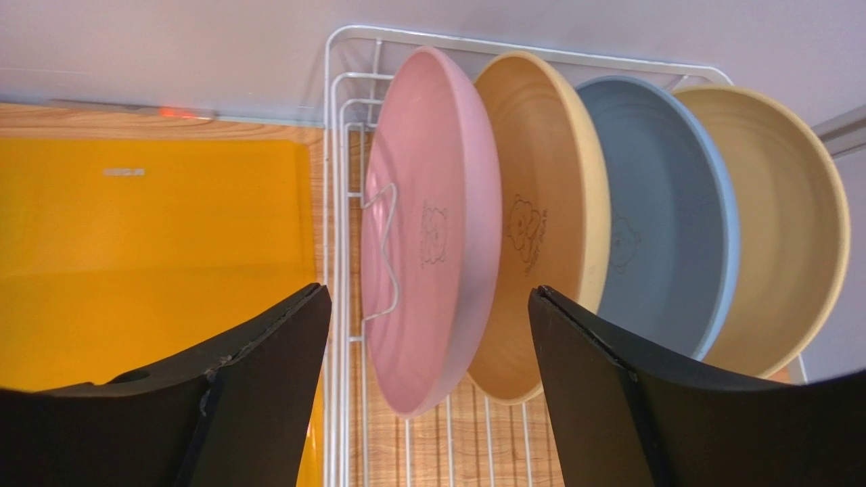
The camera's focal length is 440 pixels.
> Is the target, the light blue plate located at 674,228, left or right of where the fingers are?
right
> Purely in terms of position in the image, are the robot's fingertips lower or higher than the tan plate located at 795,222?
lower
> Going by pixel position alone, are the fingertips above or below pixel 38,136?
below
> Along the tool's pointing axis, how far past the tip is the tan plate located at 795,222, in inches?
3in
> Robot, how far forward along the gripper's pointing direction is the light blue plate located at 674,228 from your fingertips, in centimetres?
6cm
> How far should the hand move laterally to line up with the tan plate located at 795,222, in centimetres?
right: 19cm
